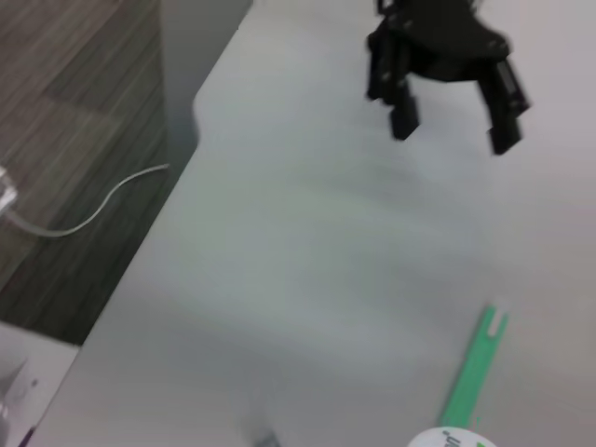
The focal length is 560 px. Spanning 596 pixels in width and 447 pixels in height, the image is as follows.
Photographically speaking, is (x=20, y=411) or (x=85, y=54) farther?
(x=85, y=54)

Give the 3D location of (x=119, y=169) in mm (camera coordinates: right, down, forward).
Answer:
(-481, -146, 1477)

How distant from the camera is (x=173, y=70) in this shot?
96.8 centimetres

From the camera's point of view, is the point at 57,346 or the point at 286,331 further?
the point at 57,346

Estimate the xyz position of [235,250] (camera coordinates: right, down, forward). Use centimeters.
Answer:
(-4.9, 1.8, 40.3)

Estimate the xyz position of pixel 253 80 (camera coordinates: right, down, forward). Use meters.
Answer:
(-0.047, -0.134, 0.524)

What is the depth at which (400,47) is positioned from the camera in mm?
399

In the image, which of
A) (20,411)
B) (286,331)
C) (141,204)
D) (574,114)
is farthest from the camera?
(141,204)

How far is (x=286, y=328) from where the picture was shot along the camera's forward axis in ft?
1.214

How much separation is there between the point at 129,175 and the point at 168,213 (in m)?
1.110

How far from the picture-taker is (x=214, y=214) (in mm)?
420

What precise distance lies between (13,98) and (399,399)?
155.0 cm

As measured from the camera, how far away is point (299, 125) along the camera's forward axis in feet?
1.624

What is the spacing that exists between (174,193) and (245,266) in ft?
0.274

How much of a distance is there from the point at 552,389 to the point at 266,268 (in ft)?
0.673

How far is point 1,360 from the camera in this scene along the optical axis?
82.6cm

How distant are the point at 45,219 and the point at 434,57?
3.885 feet

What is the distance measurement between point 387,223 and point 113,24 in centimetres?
167.1

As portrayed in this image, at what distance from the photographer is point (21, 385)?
2.667 feet

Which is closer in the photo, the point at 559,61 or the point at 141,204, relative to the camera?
the point at 559,61

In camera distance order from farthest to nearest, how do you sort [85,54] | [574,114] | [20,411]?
[85,54] > [20,411] > [574,114]

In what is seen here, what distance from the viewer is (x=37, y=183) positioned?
1401 millimetres

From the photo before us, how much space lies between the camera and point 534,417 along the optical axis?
14.08 inches
